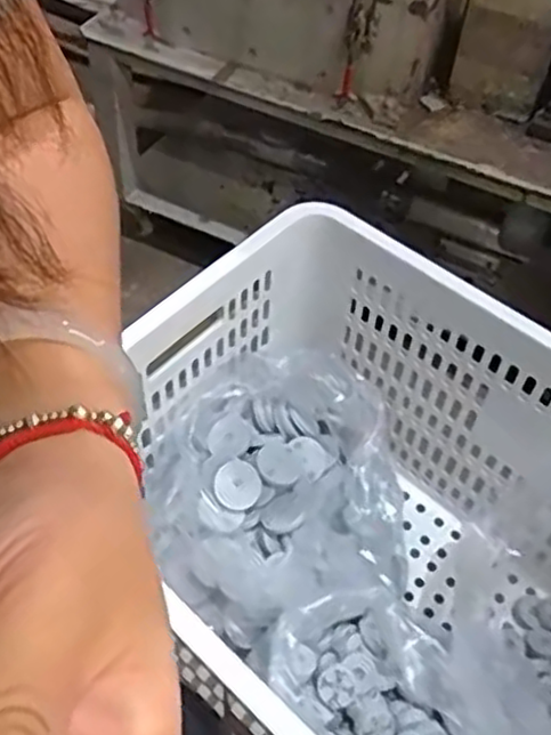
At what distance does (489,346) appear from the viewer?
674 mm

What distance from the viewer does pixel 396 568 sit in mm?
758

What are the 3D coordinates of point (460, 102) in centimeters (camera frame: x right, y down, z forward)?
(27.3, -39.1, 112.3)

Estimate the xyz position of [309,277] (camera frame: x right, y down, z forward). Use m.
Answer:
(0.035, -0.091, 0.784)

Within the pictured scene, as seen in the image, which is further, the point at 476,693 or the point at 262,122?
the point at 262,122

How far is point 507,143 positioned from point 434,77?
14.2 cm

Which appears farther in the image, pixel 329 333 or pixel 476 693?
pixel 329 333

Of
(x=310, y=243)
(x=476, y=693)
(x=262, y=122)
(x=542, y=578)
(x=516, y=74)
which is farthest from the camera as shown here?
(x=262, y=122)

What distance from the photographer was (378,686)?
0.670m

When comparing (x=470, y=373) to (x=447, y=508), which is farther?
(x=447, y=508)

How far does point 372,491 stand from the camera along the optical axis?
75.2 centimetres

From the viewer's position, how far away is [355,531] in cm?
73.6

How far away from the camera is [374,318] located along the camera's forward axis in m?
0.764

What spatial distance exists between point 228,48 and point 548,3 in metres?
0.436

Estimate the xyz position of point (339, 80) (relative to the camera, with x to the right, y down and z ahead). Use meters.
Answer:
(0.090, -0.398, 1.047)

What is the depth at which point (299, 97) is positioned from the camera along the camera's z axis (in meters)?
1.088

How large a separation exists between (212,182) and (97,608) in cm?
135.4

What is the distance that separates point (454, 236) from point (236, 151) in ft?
1.429

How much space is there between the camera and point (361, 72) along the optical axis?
1.046m

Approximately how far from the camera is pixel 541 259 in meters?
1.303

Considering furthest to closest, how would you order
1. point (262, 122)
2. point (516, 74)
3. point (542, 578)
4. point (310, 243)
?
point (262, 122), point (516, 74), point (542, 578), point (310, 243)

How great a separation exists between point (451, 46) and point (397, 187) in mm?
367

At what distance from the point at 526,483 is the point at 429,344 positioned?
6.49 inches
